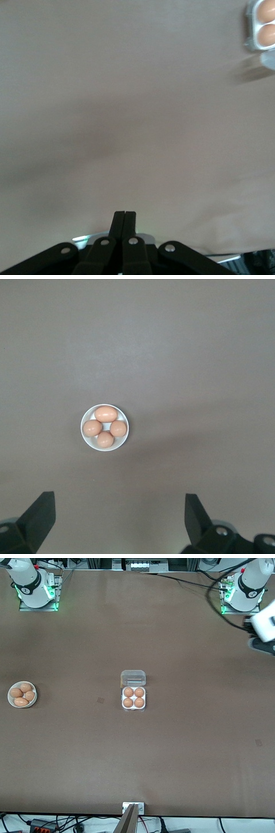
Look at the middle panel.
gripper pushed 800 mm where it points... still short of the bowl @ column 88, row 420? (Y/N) N
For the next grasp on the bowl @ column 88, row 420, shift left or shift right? left
